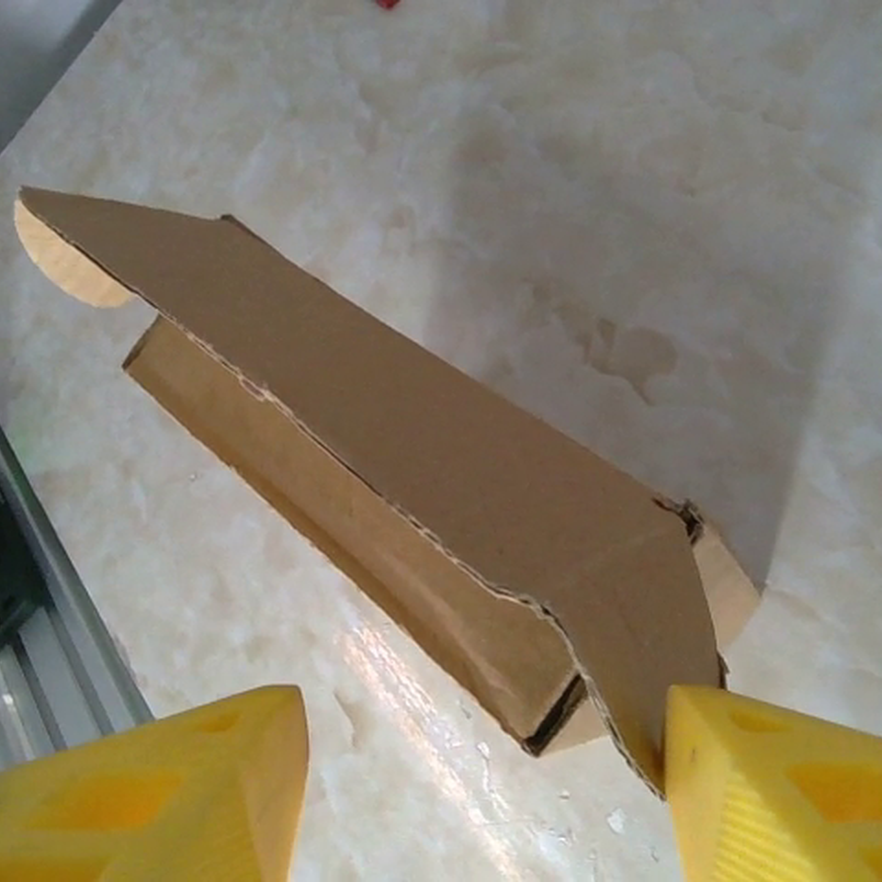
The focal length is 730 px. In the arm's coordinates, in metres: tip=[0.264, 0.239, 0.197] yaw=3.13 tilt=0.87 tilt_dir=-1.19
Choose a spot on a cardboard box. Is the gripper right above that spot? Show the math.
Cardboard box: pixel (537, 568)
Going straight down, the gripper lands at: (566, 716)
Gap right in the image ≈ 0.009 m (measured in the arm's xy plane; from this camera angle, the point appears left of the landing spot)
Gap up in the image ≈ 0.019 m
Image right, in the arm's axes = (cos(yaw), sin(yaw)) = (cos(3.13), sin(3.13)) = (-1.000, 0.012)
Image up, in the arm's axes = (-sin(yaw), cos(yaw)) = (-0.012, -1.000)
Move = gap right × image right + gap up × image up = 0.009 × (-1.000, 0.012) + 0.019 × (-0.012, -1.000) = (-0.009, -0.019) m
Goal = tip + move = (0.264, 0.239) + (-0.009, -0.019) = (0.255, 0.220) m
Length of the move = √((-0.009)² + (-0.019)²) = 0.021 m
Lined up (within 0.02 m)? 0.021 ≥ 0.02, so no
